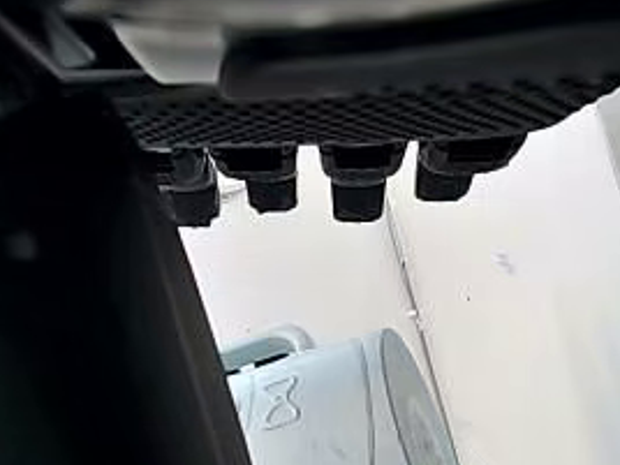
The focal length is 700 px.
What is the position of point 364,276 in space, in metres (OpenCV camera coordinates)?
(0.059, 0.051, 0.782)

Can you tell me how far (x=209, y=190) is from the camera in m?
0.140

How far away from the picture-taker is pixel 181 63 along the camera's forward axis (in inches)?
2.41

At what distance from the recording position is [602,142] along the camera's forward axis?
222mm

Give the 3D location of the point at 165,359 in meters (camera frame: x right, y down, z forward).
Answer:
(-0.013, 0.011, 0.060)

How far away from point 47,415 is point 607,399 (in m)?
0.246

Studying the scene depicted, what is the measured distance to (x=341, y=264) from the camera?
78.9 cm

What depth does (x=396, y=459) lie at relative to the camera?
0.572ft

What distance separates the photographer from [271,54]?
0.059m

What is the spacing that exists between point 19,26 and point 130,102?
0.020 metres

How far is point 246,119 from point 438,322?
0.579m

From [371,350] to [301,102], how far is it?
125 millimetres

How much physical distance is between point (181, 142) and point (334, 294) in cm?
69.5

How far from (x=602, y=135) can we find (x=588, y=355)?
0.091 metres

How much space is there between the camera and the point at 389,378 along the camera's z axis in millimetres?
187

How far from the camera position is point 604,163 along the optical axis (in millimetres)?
223

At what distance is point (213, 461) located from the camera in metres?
0.065

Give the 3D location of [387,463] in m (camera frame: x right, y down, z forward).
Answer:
(0.020, 0.060, 0.174)
